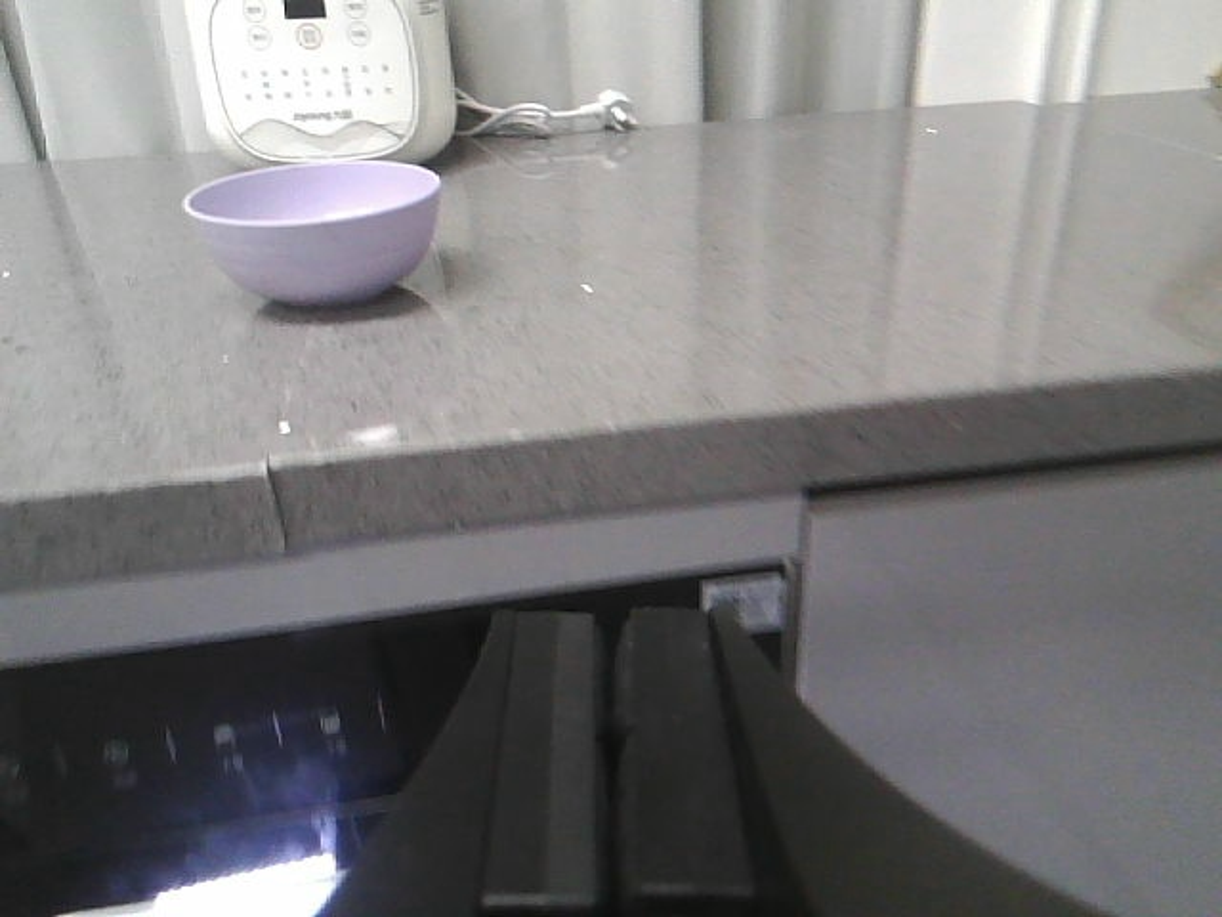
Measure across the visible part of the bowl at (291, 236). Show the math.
Actual size ≈ 11.3 cm
Edge pixels: (207, 242), (434, 226)
Size in pixels = √((434 − 207)² + (242 − 226)²) = 228 px
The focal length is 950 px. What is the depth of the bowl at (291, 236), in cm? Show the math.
Depth = focal length × actual size / size in pixels = 950 × 11.3 / 228 = 47.1 cm
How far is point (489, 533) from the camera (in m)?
0.408
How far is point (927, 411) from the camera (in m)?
0.408
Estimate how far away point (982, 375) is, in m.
0.418
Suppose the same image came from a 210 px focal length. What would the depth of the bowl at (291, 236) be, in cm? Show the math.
Depth = focal length × actual size / size in pixels = 210 × 11.3 / 228 = 10.4 cm
